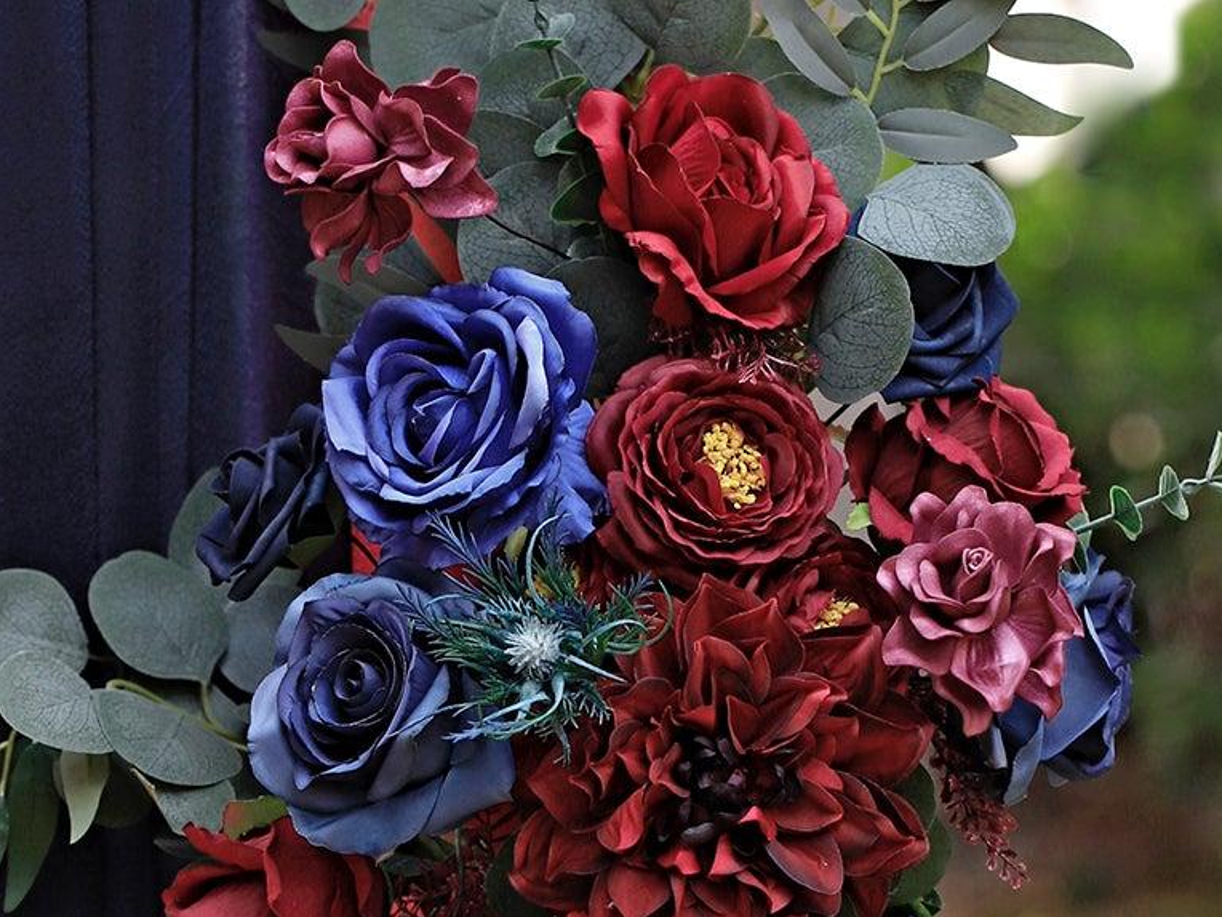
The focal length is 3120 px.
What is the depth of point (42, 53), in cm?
108.4
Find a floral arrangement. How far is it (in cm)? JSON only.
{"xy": [640, 632], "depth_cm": 95.0}
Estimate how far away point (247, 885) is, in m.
1.00
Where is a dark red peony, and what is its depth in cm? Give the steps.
Pixel: (722, 802)
Edges: (549, 906), (888, 709)
Apparent span = sqrt((888 - 549)**2 + (906 - 709)**2) = 392 px
Real span ~ 11.8 cm
Distance = focal length * real span / apparent span = 3120 * 11.8 / 392 = 93.9 cm
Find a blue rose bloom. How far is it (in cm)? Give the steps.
Pixel: (466, 416)
Edges: (379, 546), (557, 284)
Apparent span = sqrt((557 - 379)**2 + (546 - 284)**2) = 317 px
Real span ~ 9.8 cm
Distance = focal length * real span / apparent span = 3120 * 9.8 / 317 = 96.5 cm
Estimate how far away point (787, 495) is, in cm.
95.5
